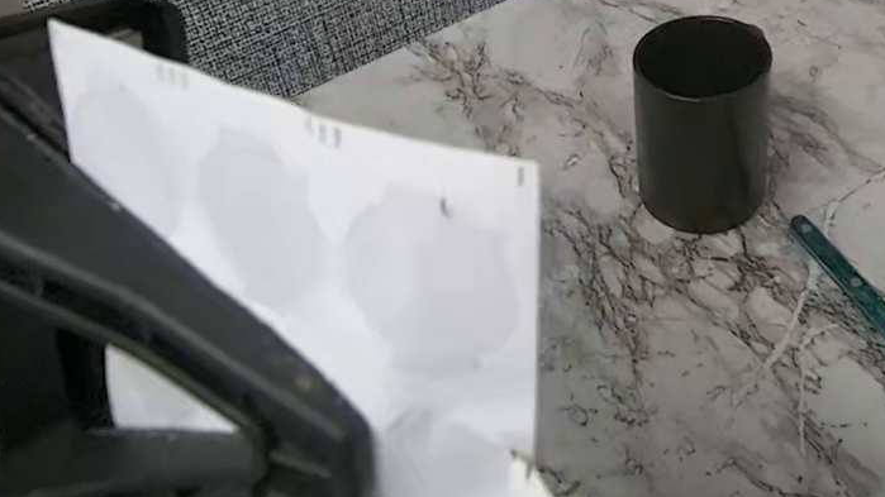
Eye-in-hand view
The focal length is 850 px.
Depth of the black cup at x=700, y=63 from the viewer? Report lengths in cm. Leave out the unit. 54.1
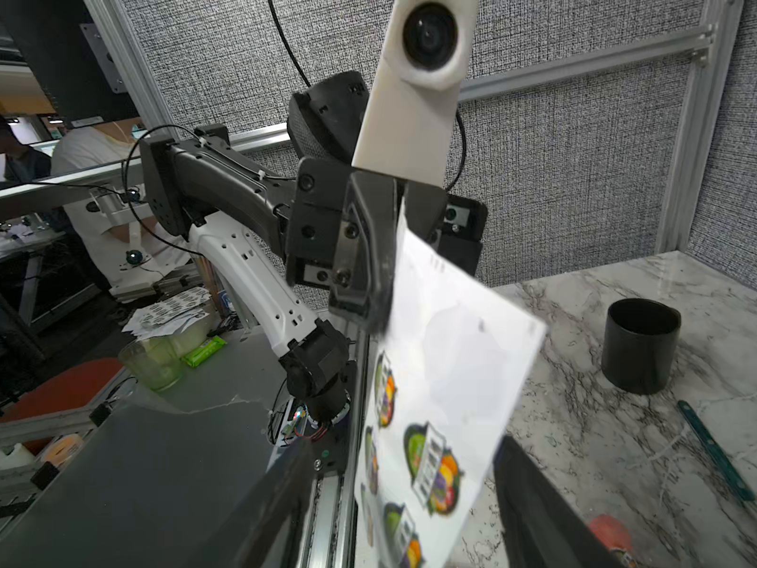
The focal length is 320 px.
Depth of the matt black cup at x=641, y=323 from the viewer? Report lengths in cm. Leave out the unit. 47.4
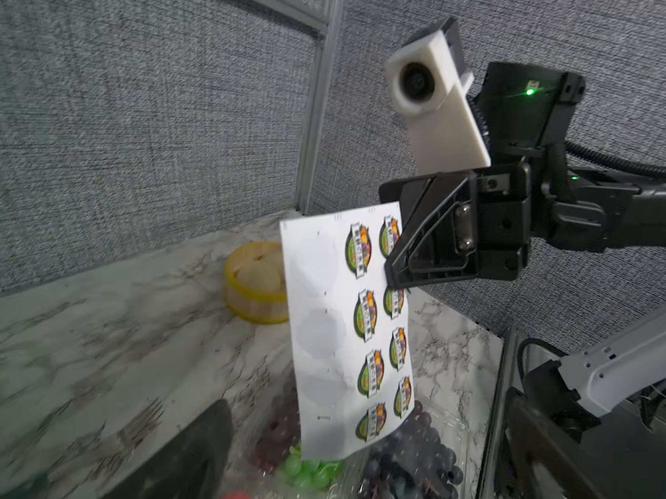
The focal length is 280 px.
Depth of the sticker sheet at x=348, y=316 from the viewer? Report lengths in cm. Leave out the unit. 11.3
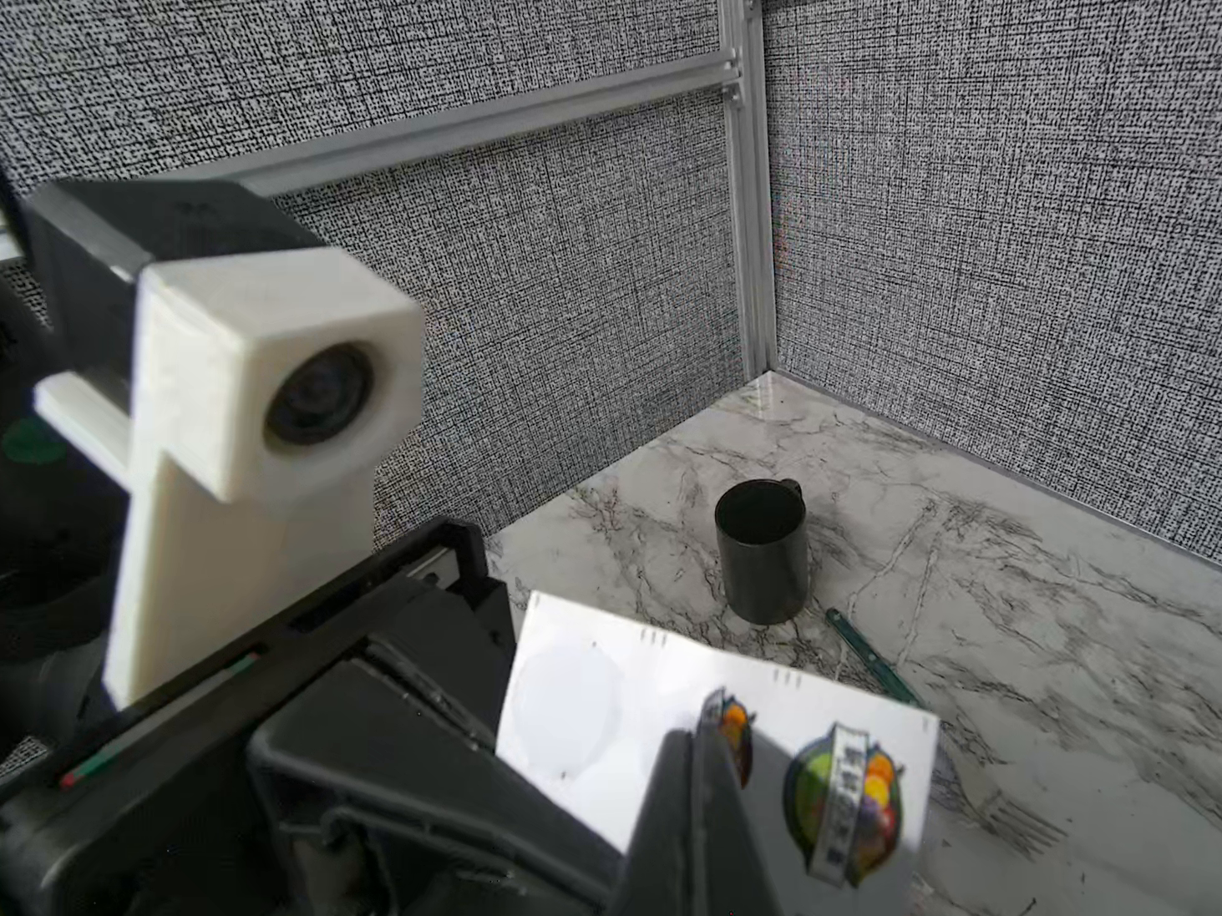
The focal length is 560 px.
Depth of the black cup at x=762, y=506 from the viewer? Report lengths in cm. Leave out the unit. 53.9
